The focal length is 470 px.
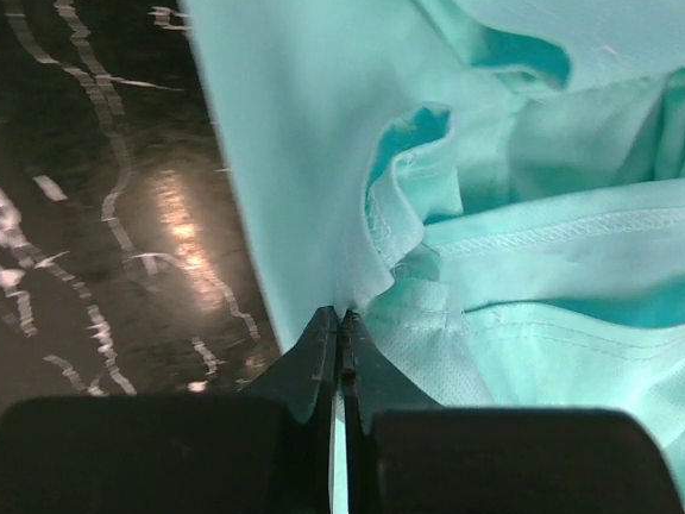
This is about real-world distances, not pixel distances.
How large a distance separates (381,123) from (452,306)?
0.067 m

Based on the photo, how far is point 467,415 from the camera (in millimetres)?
33

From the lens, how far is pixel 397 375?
0.303ft

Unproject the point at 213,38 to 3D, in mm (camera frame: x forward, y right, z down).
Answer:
(153, -42, -72)

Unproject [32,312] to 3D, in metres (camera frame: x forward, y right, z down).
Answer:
(0.178, -0.120, 0.021)

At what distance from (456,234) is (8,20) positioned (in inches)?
6.29

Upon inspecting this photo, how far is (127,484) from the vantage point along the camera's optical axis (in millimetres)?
30

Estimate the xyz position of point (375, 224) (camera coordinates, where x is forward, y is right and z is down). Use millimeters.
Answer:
(142, 10, -10)

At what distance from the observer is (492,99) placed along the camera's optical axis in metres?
0.158

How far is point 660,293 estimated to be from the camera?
0.172 metres

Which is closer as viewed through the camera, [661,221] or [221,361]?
[661,221]

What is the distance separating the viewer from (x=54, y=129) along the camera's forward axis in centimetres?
15.8

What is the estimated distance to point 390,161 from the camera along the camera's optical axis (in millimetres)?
146

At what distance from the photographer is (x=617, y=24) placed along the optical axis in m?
0.125

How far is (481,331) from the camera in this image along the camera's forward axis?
0.578 ft

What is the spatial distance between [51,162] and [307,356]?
0.123 metres

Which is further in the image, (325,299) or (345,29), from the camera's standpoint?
(325,299)

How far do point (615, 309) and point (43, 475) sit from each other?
189 mm

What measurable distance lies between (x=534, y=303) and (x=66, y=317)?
0.181m

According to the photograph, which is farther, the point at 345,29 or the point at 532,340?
the point at 532,340

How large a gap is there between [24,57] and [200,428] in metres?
0.168
